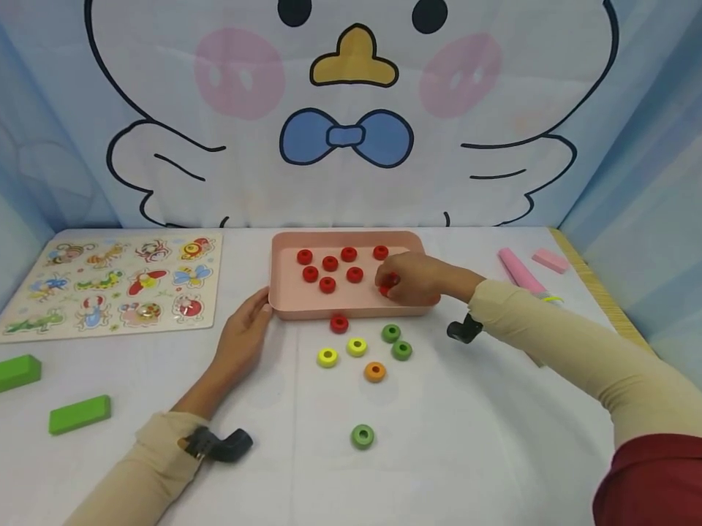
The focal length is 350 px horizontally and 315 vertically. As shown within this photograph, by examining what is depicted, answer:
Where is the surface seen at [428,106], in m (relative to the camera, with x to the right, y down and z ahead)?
(0.114, -0.254, 0.530)

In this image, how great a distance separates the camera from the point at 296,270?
61.6cm

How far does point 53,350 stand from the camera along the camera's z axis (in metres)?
0.47

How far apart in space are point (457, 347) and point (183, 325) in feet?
1.37

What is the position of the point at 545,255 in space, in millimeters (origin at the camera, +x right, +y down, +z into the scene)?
(372, -16, 697)

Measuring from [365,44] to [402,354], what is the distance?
480 millimetres

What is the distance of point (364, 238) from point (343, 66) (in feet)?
1.00

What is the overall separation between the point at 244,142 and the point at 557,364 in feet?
1.71

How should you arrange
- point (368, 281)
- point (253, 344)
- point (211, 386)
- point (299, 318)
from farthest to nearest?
1. point (368, 281)
2. point (299, 318)
3. point (253, 344)
4. point (211, 386)

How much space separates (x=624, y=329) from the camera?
59.5 cm

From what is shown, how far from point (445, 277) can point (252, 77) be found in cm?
38.2

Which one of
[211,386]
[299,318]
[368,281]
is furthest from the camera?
[368,281]

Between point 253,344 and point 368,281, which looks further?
point 368,281

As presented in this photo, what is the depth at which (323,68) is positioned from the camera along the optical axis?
48.4cm

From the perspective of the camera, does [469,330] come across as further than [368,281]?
No

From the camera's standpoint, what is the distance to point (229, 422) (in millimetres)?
437

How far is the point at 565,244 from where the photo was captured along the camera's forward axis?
2.437 ft

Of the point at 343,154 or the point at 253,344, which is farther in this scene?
the point at 343,154

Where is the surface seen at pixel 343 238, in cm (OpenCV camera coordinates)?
(-1.4, -5.0, 66.4)

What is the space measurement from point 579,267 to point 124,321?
80.4 centimetres

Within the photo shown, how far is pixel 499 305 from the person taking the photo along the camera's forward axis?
1.365 feet

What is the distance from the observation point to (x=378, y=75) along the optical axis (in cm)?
50.5

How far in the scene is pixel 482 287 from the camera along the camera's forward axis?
44.2 cm
